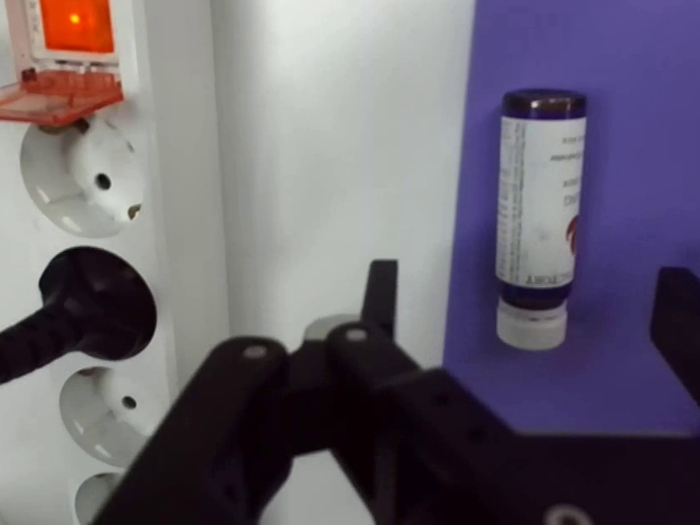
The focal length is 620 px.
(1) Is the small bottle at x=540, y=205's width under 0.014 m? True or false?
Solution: false
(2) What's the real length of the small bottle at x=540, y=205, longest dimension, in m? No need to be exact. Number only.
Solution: 0.08
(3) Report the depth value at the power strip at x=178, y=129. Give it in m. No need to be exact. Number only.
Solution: 0.19
